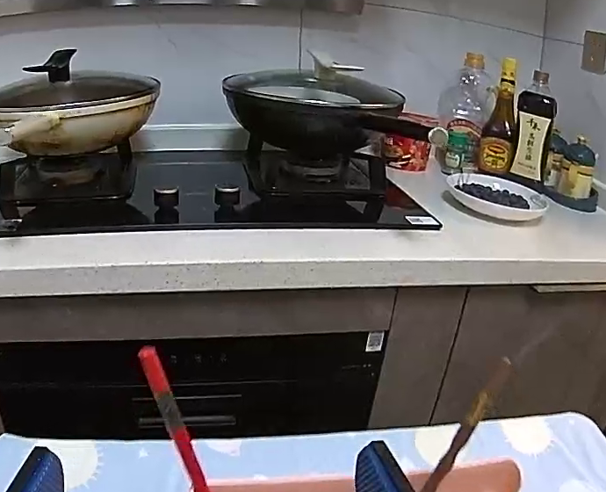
> Which of these is closer to the viewer: the spot at pixel <373, 54> or the spot at pixel <111, 362>?
The spot at pixel <111, 362>
> Give me the difference in range between the spot at pixel <116, 30> and the spot at pixel <385, 394>, the first being farther. Report lengths in m.
Approx. 0.198 m
> Depth to the spot at pixel <491, 18>, please. Report lengths in m.
Approx. 1.220 m
> Report the depth value at the spot at pixel <364, 35>. Report lengths in m.
Approx. 1.171 m
> What is the depth value of the spot at pixel <205, 146>, in m?
Approx. 1.161 m
